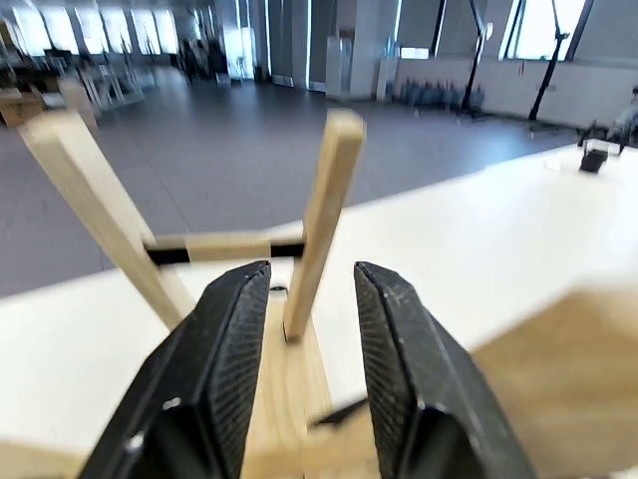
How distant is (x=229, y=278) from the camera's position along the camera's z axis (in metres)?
0.079
